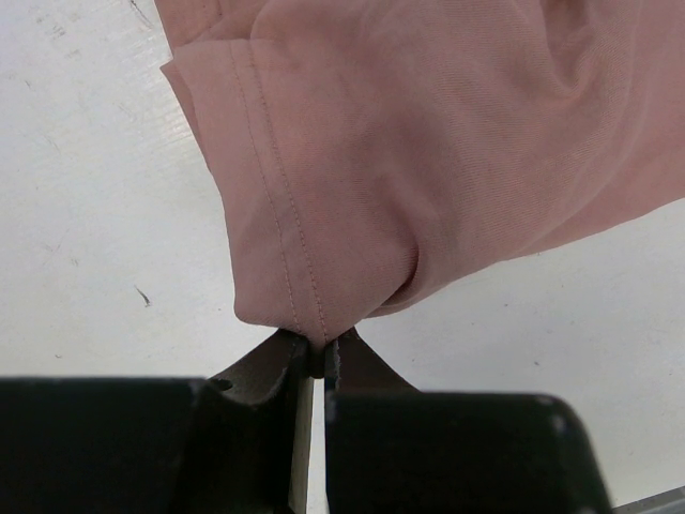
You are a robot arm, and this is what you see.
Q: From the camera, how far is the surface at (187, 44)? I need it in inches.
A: 6.6 in
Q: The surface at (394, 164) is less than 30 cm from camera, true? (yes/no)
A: Yes
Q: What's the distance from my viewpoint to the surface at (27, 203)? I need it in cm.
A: 21.4 cm
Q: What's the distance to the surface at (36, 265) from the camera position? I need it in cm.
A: 22.7 cm
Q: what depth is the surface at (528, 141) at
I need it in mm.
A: 161 mm
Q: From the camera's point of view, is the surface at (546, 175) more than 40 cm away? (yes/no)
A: No
